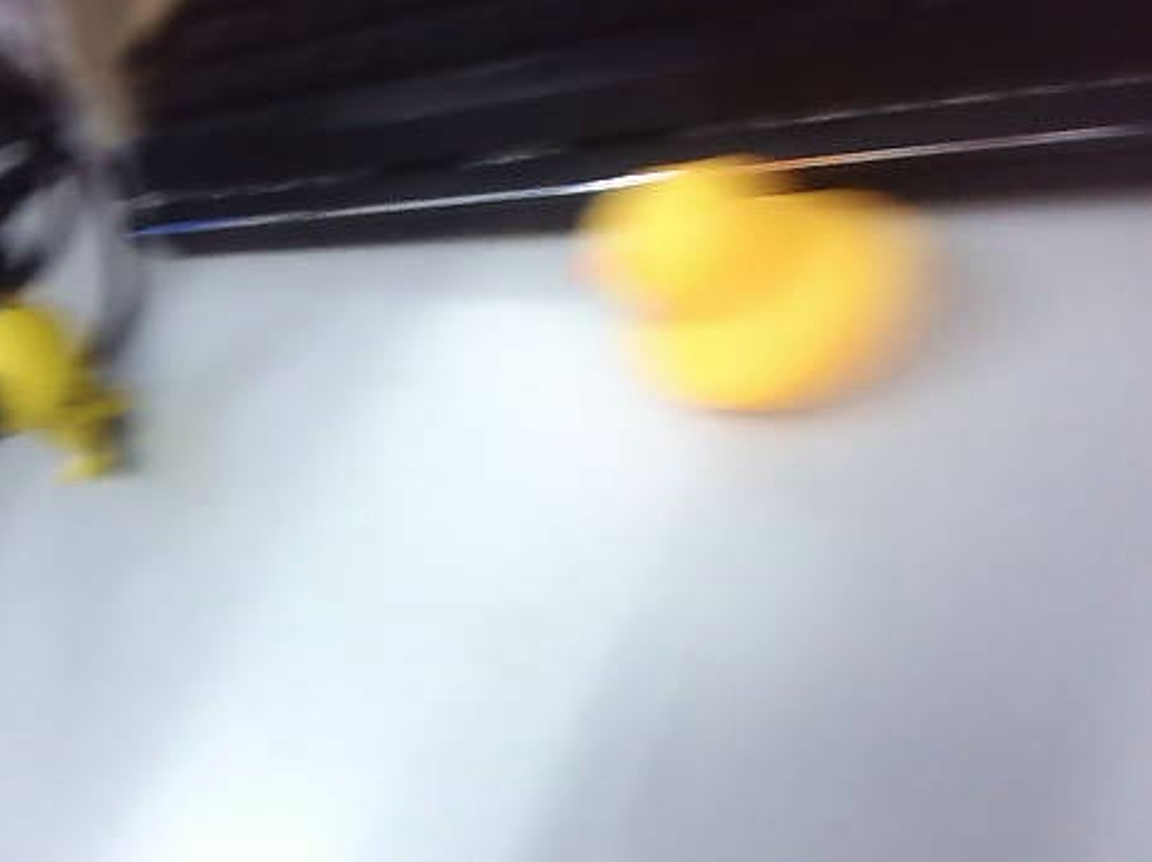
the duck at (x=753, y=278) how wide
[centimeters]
About 7 centimeters
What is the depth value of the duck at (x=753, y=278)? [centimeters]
About 20 centimeters
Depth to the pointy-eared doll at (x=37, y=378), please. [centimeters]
About 28 centimeters
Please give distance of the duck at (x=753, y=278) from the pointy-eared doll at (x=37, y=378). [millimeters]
About 175 millimeters
